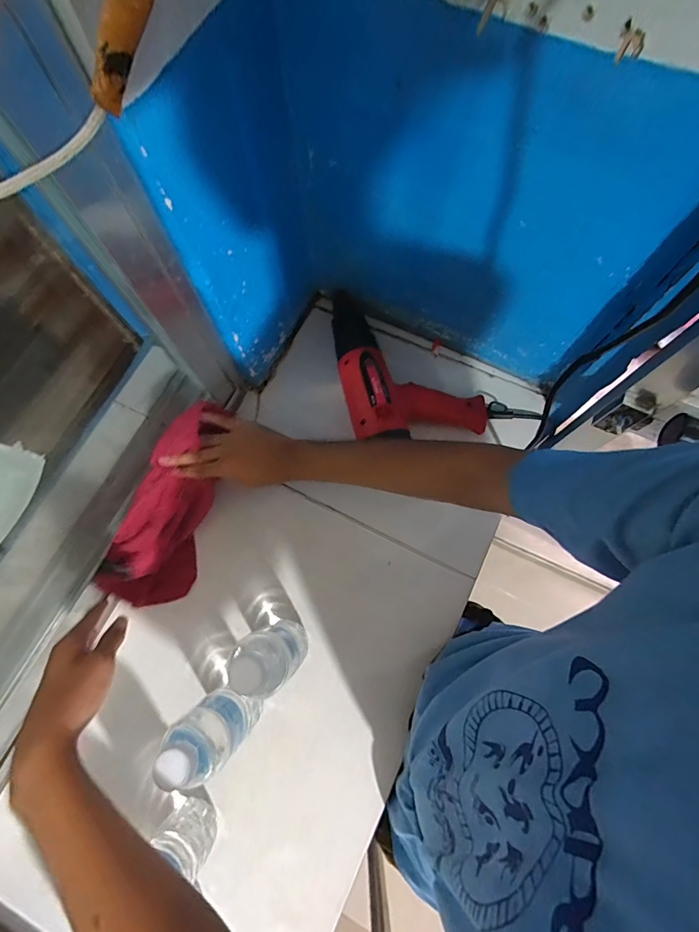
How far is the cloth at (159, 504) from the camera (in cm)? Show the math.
Opposite edges: (220, 408), (130, 604)
Actual size ≈ 27.3 cm
Apparent size = √((220 − 130)² + (604 − 408)²) = 216 px
Focal length ≈ 420 px
Distance from the camera = focal length × actual size / apparent size = 420 × 27.3 / 216 = 53.1 cm
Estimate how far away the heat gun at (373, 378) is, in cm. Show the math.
Opposite edges: (332, 310), (486, 428)
Actual size ≈ 27.9 cm
Apparent size = √((486 − 332)² + (428 − 310)²) = 194 px
Distance from the camera = focal length × actual size / apparent size = 420 × 27.9 / 194 = 60.4 cm
